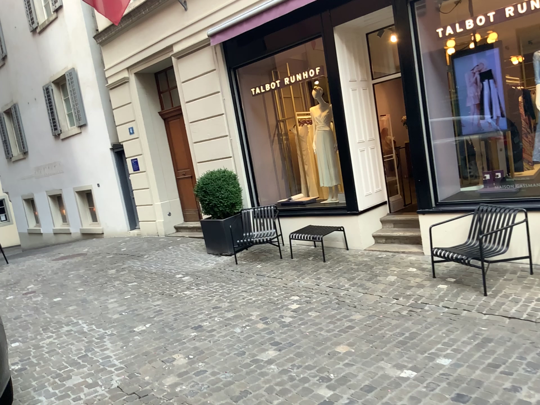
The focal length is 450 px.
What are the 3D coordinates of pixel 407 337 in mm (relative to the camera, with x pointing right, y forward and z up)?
(1162, 3668, -1105)

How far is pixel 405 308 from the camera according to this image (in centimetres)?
434

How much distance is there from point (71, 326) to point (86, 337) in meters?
0.50

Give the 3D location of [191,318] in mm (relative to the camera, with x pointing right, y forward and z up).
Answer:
(-763, 4660, -1206)

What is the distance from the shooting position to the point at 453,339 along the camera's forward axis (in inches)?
140

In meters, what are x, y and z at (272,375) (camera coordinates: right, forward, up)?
(0.05, 3.23, -1.25)

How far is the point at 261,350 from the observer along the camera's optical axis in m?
3.69

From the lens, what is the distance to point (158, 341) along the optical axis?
4.11 m

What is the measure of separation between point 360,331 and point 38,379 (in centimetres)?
266

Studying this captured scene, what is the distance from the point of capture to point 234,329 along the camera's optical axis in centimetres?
423

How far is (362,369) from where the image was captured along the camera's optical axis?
126 inches

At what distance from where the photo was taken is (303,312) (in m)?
4.50

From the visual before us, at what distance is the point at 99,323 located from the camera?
4.86m

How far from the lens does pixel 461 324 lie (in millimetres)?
3826
